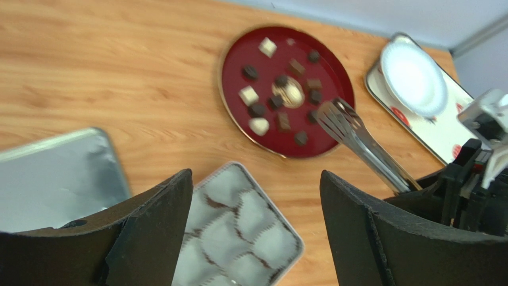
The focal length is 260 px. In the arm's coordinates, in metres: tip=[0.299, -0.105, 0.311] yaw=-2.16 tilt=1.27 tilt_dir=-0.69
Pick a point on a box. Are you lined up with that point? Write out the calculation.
Box: at (238, 226)
Spot straight below the gripper: (202, 219)
Offset right in the image: about 0.055 m
Offset up in the image: about -0.007 m
Image right, in the arm's axes = (cos(yaw), sin(yaw)) = (cos(-2.16), sin(-2.16)) = (-0.556, -0.831)
Image up, in the arm's axes = (-sin(yaw), cos(yaw)) = (0.831, -0.556)
Move = offset right * image right + offset up * image up = 0.055 * (-0.556, -0.831) + (-0.007) * (0.831, -0.556) = (-0.036, -0.042) m
New position = tip + move = (0.299, -0.105) + (-0.036, -0.042) = (0.263, -0.147) m
Length of the move = sqrt((-0.036)^2 + (-0.042)^2) = 0.055 m
Lined up (within 0.02 m)? 0.055 >= 0.02, so no
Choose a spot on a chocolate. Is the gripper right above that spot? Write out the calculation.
Chocolate: at (256, 110)
Spot straight below the gripper: (202, 219)
Offset right in the image: about 0.084 m
Offset up in the image: about 0.202 m
Image right, in the arm's axes = (cos(yaw), sin(yaw)) = (cos(-2.16), sin(-2.16)) = (-0.556, -0.831)
Image up, in the arm's axes = (-sin(yaw), cos(yaw)) = (0.831, -0.556)
Move = offset right * image right + offset up * image up = 0.084 * (-0.556, -0.831) + 0.202 * (0.831, -0.556) = (0.121, -0.182) m
New position = tip + move = (0.299, -0.105) + (0.121, -0.182) = (0.420, -0.287) m
Length of the move = sqrt(0.121^2 + (-0.182)^2) = 0.219 m
Lined up (within 0.02 m)? 0.219 >= 0.02, so no
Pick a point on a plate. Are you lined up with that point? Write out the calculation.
Plate: at (238, 54)
Spot straight below the gripper: (202, 219)
Offset right in the image: about 0.046 m
Offset up in the image: about 0.332 m
Image right, in the arm's axes = (cos(yaw), sin(yaw)) = (cos(-2.16), sin(-2.16)) = (-0.556, -0.831)
Image up, in the arm's axes = (-sin(yaw), cos(yaw)) = (0.831, -0.556)
Move = offset right * image right + offset up * image up = 0.046 * (-0.556, -0.831) + 0.332 * (0.831, -0.556) = (0.250, -0.223) m
New position = tip + move = (0.299, -0.105) + (0.250, -0.223) = (0.549, -0.328) m
Length of the move = sqrt(0.250^2 + (-0.223)^2) = 0.335 m
Lined up (within 0.02 m)? 0.335 >= 0.02, so no
